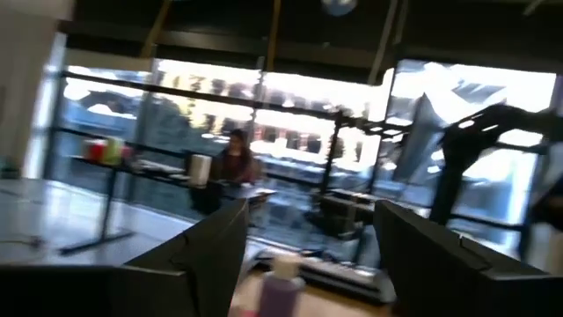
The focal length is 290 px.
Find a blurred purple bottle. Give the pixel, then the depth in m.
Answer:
[281, 283], 0.331 m

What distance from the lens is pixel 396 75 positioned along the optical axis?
3.184 m

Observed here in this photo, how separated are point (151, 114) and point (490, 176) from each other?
165.55 inches

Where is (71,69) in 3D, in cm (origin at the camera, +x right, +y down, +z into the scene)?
(-304.8, -132.2, 403.8)

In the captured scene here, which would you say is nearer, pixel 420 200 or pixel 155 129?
pixel 420 200

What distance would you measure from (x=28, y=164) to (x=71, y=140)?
647 mm

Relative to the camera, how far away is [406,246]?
0.082m

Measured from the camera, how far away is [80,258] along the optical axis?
7.339ft

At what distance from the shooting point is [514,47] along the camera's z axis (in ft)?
9.305

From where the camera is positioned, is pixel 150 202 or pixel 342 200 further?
pixel 150 202

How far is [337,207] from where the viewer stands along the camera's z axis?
1173mm

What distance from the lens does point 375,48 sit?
3.222 metres

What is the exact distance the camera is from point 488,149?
1.894 ft

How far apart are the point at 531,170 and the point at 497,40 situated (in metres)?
1.401

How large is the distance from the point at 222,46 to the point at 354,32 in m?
1.628

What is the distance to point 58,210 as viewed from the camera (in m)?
3.078

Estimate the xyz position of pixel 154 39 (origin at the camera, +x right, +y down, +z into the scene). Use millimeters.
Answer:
(-1705, -1604, 3712)
